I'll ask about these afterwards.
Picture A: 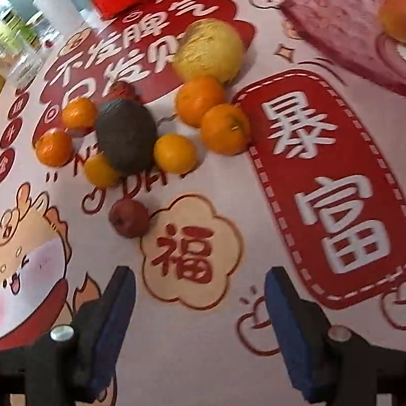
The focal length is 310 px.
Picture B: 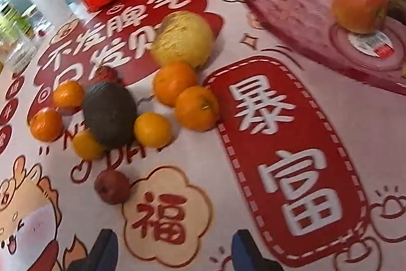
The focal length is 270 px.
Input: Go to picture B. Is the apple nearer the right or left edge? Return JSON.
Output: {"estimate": "left"}
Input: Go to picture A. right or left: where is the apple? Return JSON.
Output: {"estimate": "left"}
